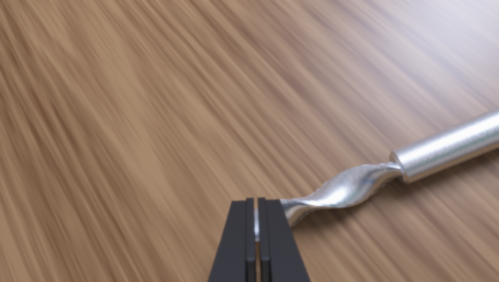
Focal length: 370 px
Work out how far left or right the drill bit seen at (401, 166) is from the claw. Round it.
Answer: right by 4 centimeters
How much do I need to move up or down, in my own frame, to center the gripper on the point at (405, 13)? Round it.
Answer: up by 5 centimeters
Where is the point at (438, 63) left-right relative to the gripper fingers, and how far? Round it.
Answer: right by 6 centimeters
